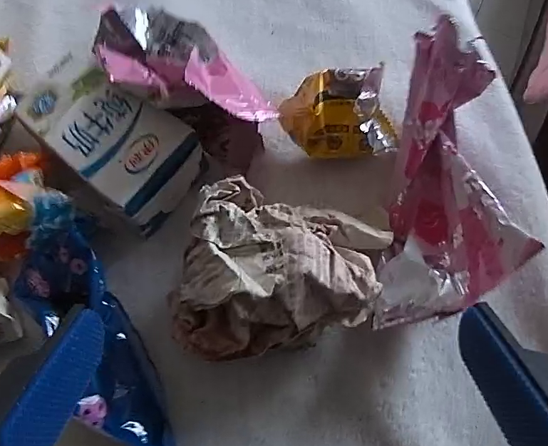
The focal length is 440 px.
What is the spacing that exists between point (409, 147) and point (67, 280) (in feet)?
0.557

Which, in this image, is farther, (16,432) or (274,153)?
(274,153)

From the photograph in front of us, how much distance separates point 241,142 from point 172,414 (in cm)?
13.4

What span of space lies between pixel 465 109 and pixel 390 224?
94 millimetres

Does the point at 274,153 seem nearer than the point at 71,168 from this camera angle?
No

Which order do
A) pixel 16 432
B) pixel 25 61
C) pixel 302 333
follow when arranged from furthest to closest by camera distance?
pixel 25 61, pixel 302 333, pixel 16 432

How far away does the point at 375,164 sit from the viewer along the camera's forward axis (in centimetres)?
22.2

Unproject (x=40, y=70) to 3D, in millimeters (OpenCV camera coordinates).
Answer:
(-176, -111, 281)

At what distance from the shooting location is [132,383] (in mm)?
166

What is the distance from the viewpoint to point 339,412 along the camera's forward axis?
175 mm

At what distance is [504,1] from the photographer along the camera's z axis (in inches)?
34.93

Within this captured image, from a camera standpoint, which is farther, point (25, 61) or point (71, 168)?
point (25, 61)

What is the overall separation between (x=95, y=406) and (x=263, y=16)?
0.256 m

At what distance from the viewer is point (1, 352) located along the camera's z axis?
0.196 meters

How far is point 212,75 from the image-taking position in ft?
0.583

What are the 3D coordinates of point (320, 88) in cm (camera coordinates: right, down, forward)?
(2.1, -6.2, 19.4)

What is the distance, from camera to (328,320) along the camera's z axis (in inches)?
6.34

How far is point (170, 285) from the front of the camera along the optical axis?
0.206 meters

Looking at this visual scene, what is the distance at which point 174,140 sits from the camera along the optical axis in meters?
0.194

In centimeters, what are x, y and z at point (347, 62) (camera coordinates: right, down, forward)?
(4.5, -9.8, 25.3)

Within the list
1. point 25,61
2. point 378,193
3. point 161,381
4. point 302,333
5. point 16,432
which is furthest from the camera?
point 25,61

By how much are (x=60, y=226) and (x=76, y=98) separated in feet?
0.234

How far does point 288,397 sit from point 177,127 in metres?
0.131
